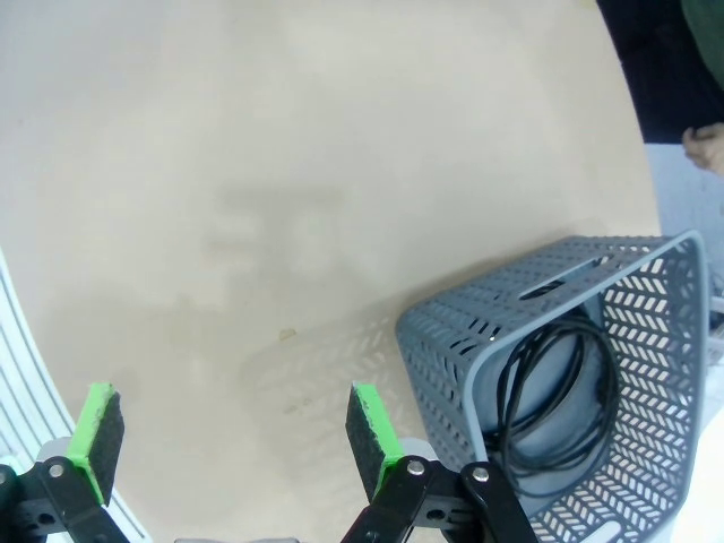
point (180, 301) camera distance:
26.4cm
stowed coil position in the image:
(566, 384)
